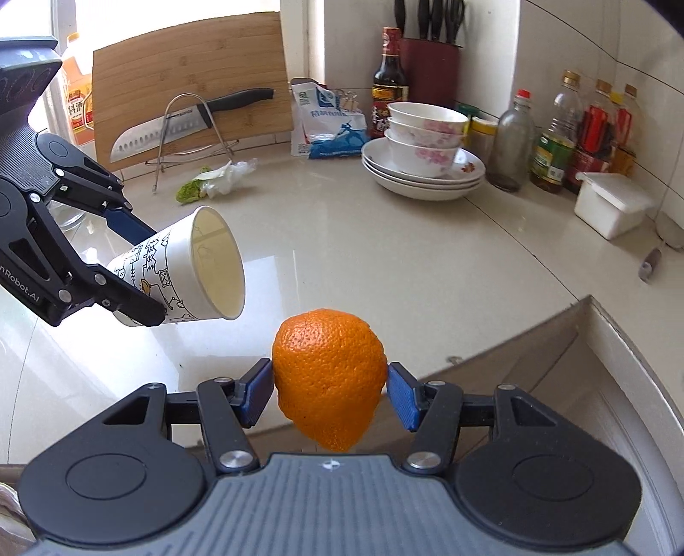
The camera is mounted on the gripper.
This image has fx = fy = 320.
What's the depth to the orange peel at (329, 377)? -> 0.126 m.
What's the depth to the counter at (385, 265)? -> 0.313 m.
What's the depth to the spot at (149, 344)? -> 0.242 m.
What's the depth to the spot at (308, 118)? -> 0.500 m.
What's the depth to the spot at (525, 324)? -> 0.254 m.
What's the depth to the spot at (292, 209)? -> 0.391 m.
